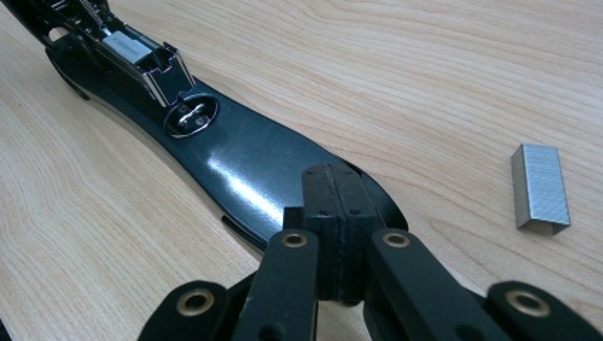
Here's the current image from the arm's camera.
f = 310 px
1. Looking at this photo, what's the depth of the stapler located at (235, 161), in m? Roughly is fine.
about 0.13 m
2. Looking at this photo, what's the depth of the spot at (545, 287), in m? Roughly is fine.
about 0.11 m
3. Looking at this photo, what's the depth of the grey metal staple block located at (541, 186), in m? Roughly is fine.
about 0.11 m
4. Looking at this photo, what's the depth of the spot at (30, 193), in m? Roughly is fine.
about 0.15 m
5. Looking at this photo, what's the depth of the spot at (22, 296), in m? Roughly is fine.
about 0.13 m
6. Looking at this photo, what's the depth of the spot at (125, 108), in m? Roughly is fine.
about 0.16 m
